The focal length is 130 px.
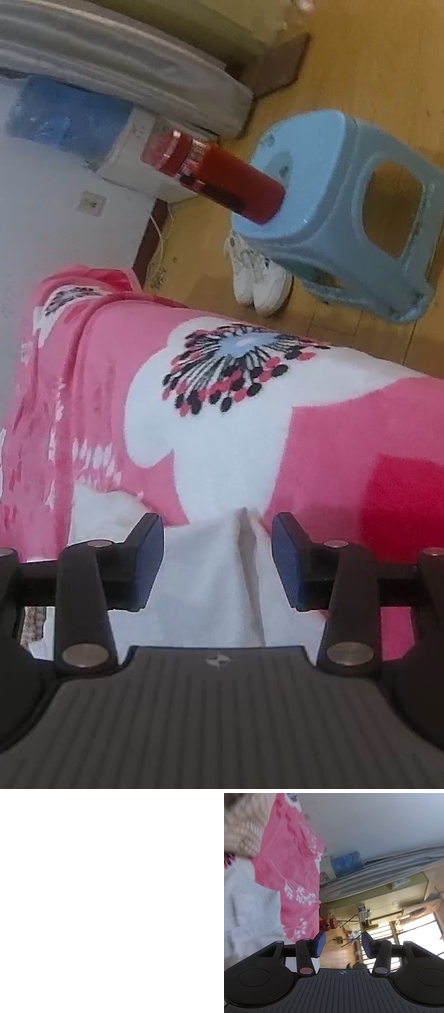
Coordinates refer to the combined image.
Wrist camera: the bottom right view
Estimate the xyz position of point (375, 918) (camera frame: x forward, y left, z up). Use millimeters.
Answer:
(2137, -742, -273)

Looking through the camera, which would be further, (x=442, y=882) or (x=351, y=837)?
(x=442, y=882)

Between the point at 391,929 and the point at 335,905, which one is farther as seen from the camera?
the point at 391,929

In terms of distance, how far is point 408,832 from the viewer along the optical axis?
3.774ft

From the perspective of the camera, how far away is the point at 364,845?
4.544ft

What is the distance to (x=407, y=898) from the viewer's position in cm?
171.9

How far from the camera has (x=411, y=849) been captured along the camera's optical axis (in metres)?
1.338

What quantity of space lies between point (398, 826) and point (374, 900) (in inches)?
42.61

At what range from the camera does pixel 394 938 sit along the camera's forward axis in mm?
2344

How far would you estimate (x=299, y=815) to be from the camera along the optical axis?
48.1cm

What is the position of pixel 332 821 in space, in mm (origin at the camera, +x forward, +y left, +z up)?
(1150, 37, 877)

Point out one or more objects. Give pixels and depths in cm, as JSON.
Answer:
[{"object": "white garment", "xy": [242, 903], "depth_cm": 17.5}]

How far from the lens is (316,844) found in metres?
0.644

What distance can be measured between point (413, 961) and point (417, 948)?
0.050ft

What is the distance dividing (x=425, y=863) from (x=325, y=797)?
139.1 cm

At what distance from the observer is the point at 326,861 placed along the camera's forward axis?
4.903ft

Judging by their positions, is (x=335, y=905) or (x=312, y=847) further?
(x=335, y=905)

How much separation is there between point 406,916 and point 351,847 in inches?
63.25
